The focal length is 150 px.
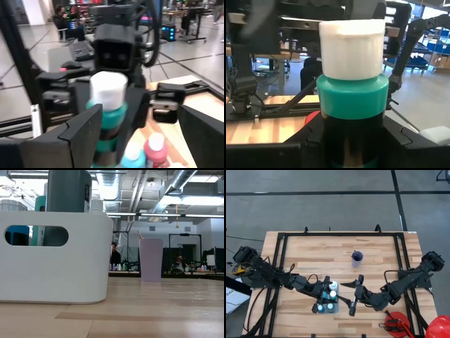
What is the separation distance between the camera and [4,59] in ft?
12.575

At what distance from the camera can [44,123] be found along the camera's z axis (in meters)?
0.580

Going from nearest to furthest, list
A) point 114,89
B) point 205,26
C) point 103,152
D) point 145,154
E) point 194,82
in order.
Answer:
point 114,89 < point 103,152 < point 145,154 < point 194,82 < point 205,26

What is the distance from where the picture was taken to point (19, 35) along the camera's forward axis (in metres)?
0.454

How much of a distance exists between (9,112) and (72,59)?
5.298 feet

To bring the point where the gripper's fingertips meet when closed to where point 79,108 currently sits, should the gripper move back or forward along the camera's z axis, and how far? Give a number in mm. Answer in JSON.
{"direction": "forward", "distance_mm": 54}

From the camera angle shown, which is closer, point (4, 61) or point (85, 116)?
point (85, 116)

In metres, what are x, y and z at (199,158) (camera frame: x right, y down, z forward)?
(0.047, 0.040, 0.078)

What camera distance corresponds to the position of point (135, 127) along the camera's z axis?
0.543 ft

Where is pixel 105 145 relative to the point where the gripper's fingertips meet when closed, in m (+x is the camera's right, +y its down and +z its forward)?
(-0.027, 0.034, 0.024)

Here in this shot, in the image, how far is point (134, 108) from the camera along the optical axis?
15.6 centimetres

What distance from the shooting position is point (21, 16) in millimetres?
5455

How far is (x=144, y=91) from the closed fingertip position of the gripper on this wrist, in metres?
0.064

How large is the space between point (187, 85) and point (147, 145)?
548 millimetres

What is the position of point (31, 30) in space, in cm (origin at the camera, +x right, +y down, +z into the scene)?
(-269.4, -180.0, 539.8)

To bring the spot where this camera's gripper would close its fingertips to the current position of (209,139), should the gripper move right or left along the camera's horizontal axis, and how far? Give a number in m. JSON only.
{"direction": "right", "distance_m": 0.026}

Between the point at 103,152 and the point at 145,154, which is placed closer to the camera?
the point at 103,152

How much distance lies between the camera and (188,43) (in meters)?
4.507

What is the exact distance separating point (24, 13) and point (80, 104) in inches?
254.90

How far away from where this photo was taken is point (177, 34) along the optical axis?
5028mm

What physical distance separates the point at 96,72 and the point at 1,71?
3.834m

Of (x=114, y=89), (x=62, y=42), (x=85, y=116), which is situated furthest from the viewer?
(x=62, y=42)

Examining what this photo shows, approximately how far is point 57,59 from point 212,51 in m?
4.022

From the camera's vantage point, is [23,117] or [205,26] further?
[205,26]

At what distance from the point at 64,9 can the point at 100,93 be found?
14.096ft

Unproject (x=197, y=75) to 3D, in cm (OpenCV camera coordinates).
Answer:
(158.5, -16.9, 268.9)

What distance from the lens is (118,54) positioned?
177 mm
